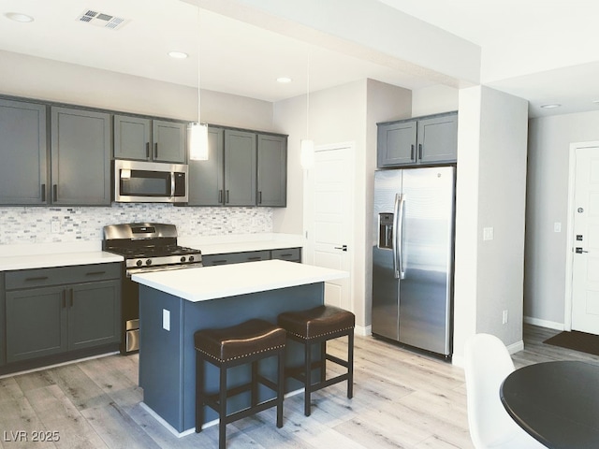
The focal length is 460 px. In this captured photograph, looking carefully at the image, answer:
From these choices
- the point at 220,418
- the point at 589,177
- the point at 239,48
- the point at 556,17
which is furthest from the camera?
the point at 589,177

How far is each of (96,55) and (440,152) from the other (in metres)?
3.22

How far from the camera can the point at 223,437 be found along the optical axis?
256 centimetres

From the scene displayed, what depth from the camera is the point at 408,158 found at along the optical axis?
4.52 meters

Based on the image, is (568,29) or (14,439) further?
(568,29)

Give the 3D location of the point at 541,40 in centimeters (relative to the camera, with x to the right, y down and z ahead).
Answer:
(181, -138, 346)

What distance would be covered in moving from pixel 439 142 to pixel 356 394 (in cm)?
235

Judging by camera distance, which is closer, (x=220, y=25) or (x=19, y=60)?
(x=220, y=25)

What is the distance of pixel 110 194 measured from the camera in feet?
14.5

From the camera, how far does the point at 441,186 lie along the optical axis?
4078 mm

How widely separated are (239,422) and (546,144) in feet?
14.5

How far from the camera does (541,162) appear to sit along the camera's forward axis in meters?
5.23

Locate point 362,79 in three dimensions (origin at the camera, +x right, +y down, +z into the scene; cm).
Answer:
(66, -151, 480)

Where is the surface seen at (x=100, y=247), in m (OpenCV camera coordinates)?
(-1.99, 0.23, 4.64)

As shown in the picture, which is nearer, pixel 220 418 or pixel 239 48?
pixel 220 418

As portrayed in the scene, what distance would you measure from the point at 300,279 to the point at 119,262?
6.39 ft

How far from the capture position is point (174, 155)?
15.8ft

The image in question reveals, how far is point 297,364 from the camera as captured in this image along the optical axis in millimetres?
3357

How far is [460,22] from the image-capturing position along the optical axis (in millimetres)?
3361

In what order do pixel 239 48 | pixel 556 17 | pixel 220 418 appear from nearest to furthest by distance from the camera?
pixel 220 418
pixel 556 17
pixel 239 48

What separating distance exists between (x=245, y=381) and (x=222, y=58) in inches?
111

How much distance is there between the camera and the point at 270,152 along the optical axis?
5.65 m

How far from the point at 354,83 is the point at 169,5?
235cm
